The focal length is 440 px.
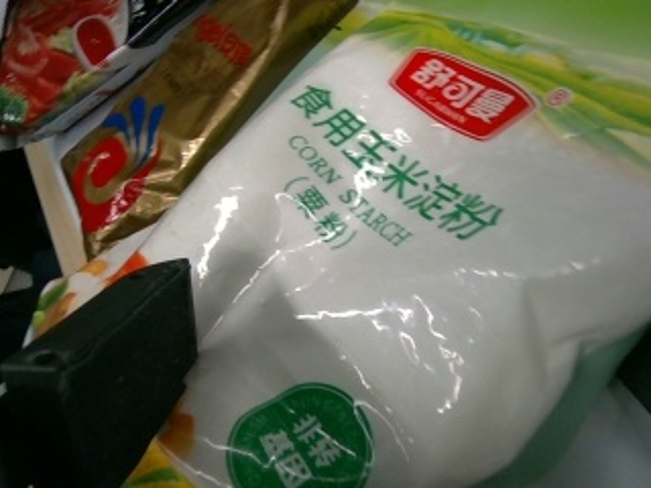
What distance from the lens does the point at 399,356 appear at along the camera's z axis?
2.89 inches

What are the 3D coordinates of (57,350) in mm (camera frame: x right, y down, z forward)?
(-35, 14, 61)

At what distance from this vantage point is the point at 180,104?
0.180 metres

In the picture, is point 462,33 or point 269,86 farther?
point 269,86

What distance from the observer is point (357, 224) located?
0.289 ft

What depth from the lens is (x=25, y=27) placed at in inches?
10.56

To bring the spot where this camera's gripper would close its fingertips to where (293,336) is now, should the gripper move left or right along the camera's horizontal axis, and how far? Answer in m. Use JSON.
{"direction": "left", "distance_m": 0.023}

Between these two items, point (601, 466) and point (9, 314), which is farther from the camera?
point (9, 314)

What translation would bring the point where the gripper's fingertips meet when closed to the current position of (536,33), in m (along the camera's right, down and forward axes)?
(0.049, -0.072, 0.022)

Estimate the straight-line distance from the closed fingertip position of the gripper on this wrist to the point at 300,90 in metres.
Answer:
0.058

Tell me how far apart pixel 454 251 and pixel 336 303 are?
24mm

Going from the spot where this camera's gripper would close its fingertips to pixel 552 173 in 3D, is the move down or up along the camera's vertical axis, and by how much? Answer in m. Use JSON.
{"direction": "up", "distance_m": 0.020}

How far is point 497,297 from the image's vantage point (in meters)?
0.072

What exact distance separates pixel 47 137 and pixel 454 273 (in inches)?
11.25

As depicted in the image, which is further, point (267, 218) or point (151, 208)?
point (151, 208)

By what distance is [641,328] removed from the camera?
72 millimetres

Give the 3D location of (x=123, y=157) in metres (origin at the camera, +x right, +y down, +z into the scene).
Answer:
(-0.081, -0.035, 0.184)

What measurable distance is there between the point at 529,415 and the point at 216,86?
156 millimetres

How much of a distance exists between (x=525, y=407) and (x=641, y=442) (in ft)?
0.103

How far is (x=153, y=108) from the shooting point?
18.7 cm

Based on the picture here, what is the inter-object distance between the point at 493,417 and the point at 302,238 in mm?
48

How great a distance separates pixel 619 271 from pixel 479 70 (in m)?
0.068

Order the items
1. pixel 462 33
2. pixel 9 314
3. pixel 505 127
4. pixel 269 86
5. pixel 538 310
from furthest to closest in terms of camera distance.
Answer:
pixel 9 314 → pixel 269 86 → pixel 462 33 → pixel 505 127 → pixel 538 310

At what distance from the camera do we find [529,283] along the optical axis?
0.234 ft

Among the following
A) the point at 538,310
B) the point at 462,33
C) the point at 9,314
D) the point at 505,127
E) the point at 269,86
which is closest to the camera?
the point at 538,310

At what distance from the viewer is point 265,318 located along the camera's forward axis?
0.283ft

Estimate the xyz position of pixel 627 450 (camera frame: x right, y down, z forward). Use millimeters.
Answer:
(59, 40, 82)
